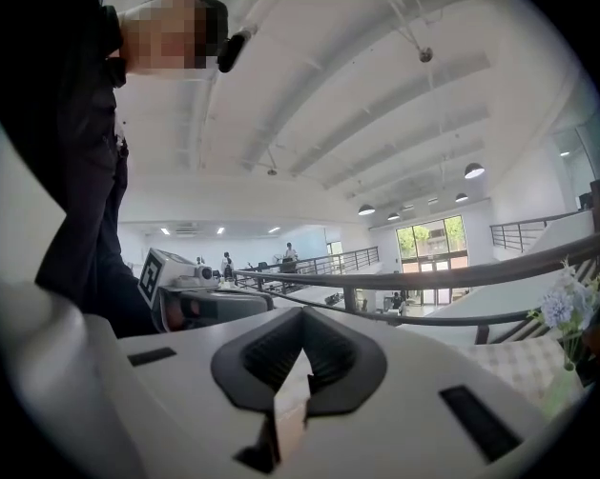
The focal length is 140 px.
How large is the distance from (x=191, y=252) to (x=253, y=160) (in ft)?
18.20

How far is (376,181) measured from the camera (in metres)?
4.93

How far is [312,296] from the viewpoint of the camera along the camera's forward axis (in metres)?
3.97

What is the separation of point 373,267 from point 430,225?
3.60 meters

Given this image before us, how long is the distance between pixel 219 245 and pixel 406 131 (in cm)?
842.7

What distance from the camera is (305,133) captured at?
2.77m

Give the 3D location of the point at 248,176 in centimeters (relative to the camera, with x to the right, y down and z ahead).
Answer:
(-138.0, -167.9, 355.3)

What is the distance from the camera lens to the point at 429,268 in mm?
5730

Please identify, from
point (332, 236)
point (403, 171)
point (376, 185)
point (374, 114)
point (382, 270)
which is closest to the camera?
point (374, 114)

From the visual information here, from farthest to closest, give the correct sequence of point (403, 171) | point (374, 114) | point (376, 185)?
point (376, 185), point (403, 171), point (374, 114)

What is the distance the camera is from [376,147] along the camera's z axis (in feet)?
10.67

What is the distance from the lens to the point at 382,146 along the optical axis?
10.481 ft

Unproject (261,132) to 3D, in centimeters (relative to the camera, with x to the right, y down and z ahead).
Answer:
(-77.6, -215.0, 246.0)

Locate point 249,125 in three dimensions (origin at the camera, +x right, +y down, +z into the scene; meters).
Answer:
(-0.965, -2.164, 2.220)

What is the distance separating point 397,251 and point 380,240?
1.10 m

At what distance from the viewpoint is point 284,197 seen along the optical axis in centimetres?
420.2

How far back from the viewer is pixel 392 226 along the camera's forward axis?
21.485ft

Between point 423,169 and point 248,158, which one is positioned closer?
point 248,158

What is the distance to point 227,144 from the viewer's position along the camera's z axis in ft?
8.30

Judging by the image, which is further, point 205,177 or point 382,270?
point 382,270

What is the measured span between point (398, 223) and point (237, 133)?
7.27 m

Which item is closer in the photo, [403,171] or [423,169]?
[423,169]

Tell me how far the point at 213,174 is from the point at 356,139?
3603 millimetres
